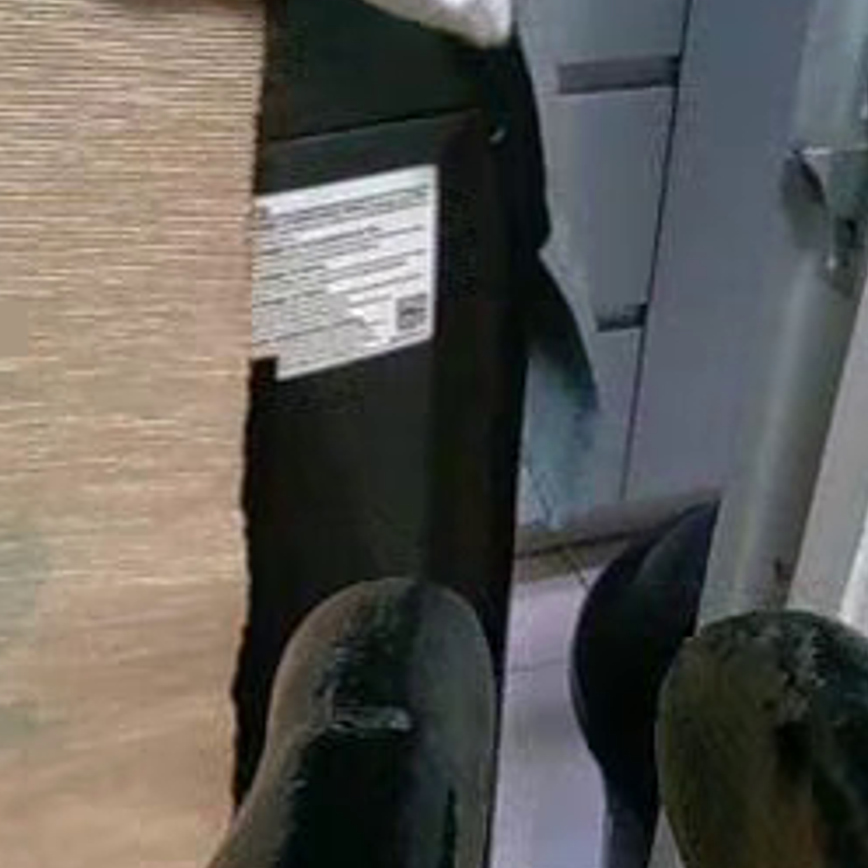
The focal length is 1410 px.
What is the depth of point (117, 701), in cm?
36.4
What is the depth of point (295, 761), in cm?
7.7
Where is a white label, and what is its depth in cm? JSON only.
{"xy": [348, 250], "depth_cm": 34.3}
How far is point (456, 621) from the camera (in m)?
0.100
